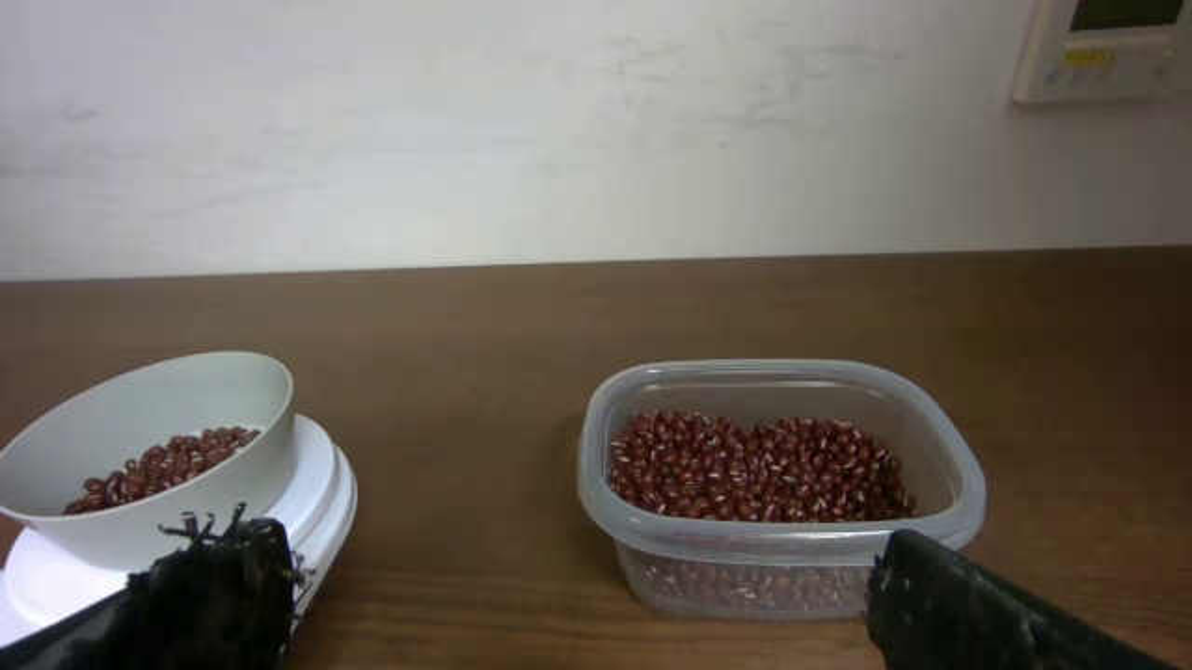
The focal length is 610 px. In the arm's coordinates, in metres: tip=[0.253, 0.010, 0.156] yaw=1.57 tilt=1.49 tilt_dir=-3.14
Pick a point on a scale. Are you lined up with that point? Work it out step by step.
Scale: pixel (56, 585)
Where the gripper would land if lowered vertically: below the picture
Offset right in the picture ~ -0.240 m
Offset up in the picture ~ 0.105 m
Picture right, in the arm's axes = (cos(yaw), sin(yaw)) = (cos(1.57), sin(1.57)) = (0.001, 1.000)
Picture up, in the arm's axes = (-sin(yaw), cos(yaw)) = (-1.000, 0.001)
Move = offset right * picture right + offset up * picture up = -0.240 * (0.001, 1.000) + 0.105 * (-1.000, 0.001) = (-0.105, -0.240) m
New position = tip + move = (0.253, 0.010) + (-0.105, -0.240) = (0.148, -0.230) m
Length of the move = sqrt((-0.105)**2 + (-0.240)**2) = 0.262 m
Lined up (within 0.02 m)? 0.262 >= 0.02, so no
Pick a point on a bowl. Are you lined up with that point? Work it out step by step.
Bowl: pixel (710, 568)
Where the gripper would land if lowered vertically: below the picture
Offset right in the picture ~ 0.038 m
Offset up in the picture ~ 0.096 m
Picture right, in the arm's axes = (cos(yaw), sin(yaw)) = (cos(1.57), sin(1.57)) = (0.001, 1.000)
Picture up, in the arm's axes = (-sin(yaw), cos(yaw)) = (-1.000, 0.001)
Move = offset right * picture right + offset up * picture up = 0.038 * (0.001, 1.000) + 0.096 * (-1.000, 0.001) = (-0.096, 0.038) m
New position = tip + move = (0.253, 0.010) + (-0.096, 0.038) = (0.157, 0.048) m
Length of the move = sqrt((-0.096)**2 + 0.038**2) = 0.103 m
Lined up (within 0.02 m)? 0.103 >= 0.02, so no
